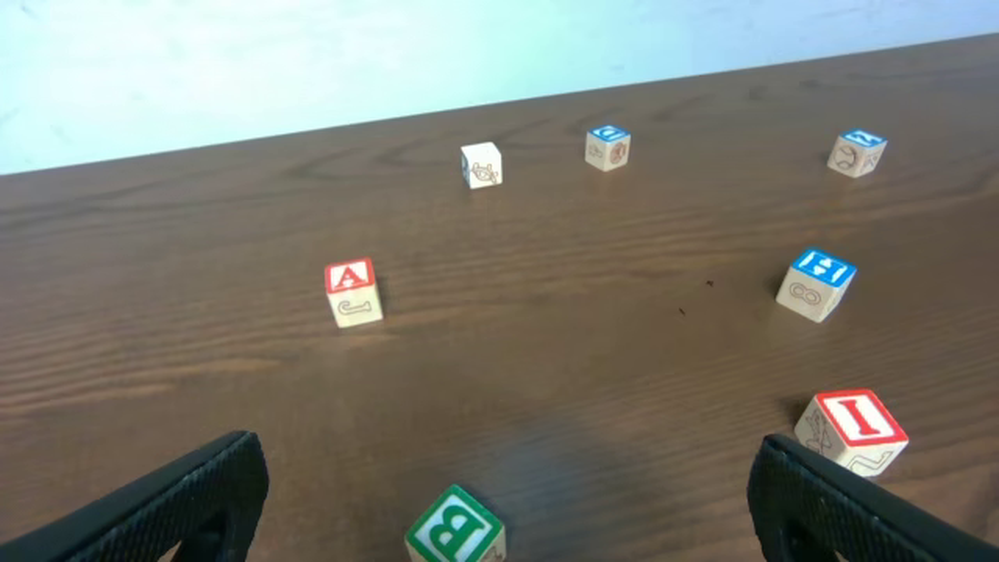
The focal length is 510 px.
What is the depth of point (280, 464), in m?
0.25
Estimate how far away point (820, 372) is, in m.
0.29
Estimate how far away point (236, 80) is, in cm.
54.0
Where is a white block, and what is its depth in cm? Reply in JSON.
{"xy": [859, 147], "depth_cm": 44.3}
